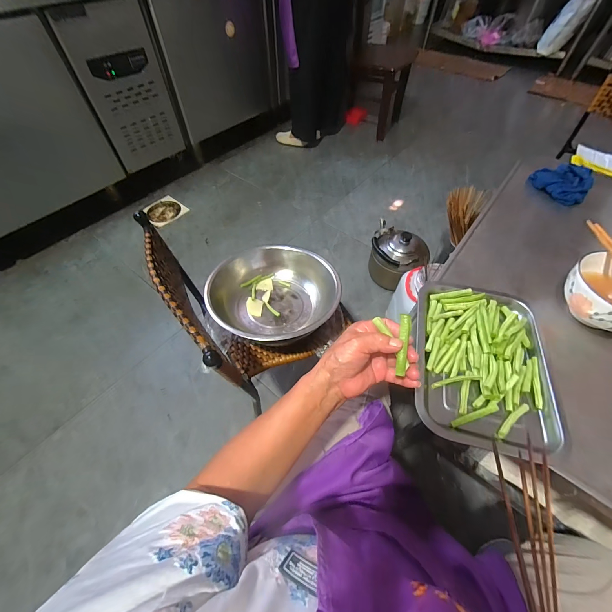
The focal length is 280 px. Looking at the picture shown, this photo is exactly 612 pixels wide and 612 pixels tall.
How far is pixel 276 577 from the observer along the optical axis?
21.1cm

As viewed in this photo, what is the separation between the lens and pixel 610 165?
3.818 ft

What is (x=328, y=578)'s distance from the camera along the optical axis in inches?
8.57

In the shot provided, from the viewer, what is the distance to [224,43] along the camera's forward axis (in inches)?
53.72

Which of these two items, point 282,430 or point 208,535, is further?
point 282,430

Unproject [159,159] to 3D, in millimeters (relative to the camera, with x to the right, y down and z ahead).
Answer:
(-727, -726, 1406)

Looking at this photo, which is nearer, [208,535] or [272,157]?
[208,535]

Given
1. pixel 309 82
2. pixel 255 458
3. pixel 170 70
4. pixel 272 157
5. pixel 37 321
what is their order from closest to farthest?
pixel 255 458, pixel 37 321, pixel 170 70, pixel 309 82, pixel 272 157

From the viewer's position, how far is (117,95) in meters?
1.125

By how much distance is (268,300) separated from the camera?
2.285 feet

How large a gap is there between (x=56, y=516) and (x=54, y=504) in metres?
0.030

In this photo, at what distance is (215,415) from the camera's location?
929mm

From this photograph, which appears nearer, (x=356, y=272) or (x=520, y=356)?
(x=520, y=356)

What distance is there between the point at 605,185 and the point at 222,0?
163.3 cm

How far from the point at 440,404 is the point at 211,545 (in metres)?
0.312

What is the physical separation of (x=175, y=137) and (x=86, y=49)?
43.9 cm

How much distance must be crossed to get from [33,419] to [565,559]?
1268 mm

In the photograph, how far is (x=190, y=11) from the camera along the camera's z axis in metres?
1.196

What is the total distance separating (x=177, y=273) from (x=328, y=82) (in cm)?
159.0

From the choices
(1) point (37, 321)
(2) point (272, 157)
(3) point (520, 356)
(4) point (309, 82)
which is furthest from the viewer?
(2) point (272, 157)

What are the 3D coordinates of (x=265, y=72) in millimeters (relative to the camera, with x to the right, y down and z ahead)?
(-229, -1329, 1613)

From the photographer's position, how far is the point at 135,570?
18.0cm

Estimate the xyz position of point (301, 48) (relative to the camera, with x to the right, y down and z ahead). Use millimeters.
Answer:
(-22, -1274, 1398)
